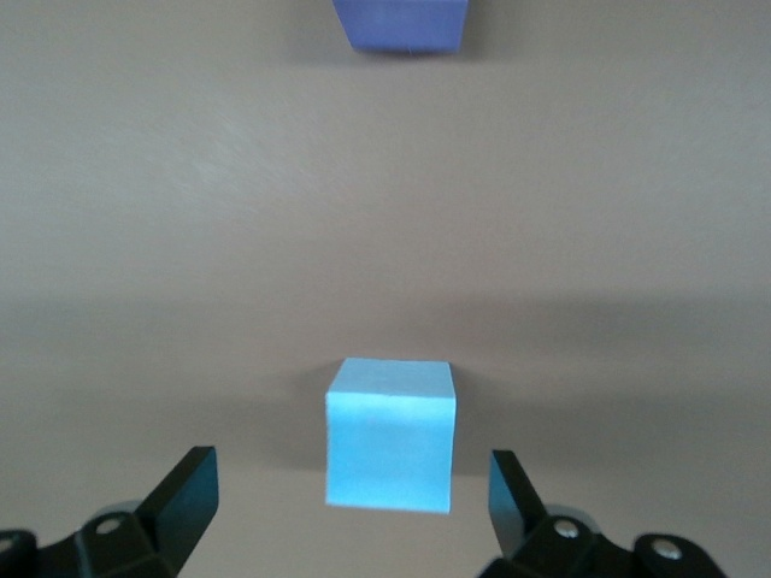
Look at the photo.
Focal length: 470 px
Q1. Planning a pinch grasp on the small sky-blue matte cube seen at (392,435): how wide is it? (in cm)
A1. 5.9

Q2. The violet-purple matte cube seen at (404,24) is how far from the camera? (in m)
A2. 0.215

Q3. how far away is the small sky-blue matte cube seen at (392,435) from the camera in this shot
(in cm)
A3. 21.5

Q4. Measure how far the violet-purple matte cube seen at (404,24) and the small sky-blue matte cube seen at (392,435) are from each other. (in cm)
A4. 19.0

